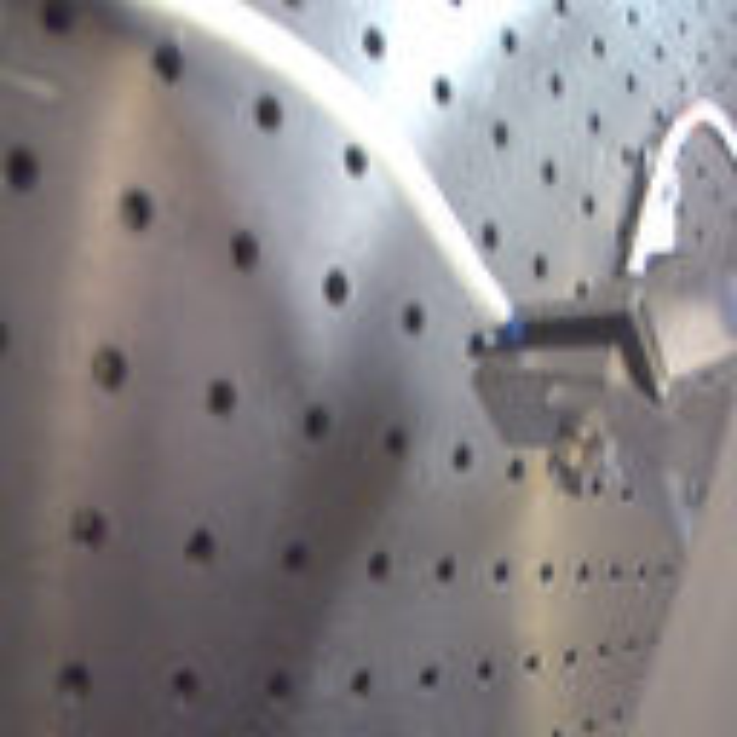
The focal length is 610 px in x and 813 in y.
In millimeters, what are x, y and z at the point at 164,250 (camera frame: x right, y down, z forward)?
(-43, -19, 118)

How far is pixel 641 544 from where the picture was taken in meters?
0.242

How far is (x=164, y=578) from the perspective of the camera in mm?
120

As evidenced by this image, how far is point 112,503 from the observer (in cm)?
11.3

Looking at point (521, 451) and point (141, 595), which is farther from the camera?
point (521, 451)

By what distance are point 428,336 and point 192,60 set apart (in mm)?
81

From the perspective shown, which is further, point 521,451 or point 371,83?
point 521,451

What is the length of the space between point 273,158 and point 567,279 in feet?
0.366

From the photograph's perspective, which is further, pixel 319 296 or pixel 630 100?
pixel 630 100

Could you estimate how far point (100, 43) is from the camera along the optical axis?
10.7 centimetres

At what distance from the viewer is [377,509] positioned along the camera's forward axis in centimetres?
15.4

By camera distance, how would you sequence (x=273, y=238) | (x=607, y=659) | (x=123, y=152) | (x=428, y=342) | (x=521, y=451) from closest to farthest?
(x=123, y=152)
(x=273, y=238)
(x=428, y=342)
(x=521, y=451)
(x=607, y=659)

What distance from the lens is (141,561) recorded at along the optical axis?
0.385 ft

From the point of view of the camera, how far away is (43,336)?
0.104 metres

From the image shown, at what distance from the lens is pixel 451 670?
174mm

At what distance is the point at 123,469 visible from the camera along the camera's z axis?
0.376ft

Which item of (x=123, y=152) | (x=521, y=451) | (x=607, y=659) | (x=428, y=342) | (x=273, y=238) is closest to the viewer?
(x=123, y=152)

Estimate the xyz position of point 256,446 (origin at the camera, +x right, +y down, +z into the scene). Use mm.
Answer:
(-26, 12, 133)

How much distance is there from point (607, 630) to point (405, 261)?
152 millimetres

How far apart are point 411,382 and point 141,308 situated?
7.2cm

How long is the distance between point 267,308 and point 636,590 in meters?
0.194

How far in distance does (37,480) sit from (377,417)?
0.269ft

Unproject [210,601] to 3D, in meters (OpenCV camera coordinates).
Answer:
(-0.036, 0.038, 0.127)
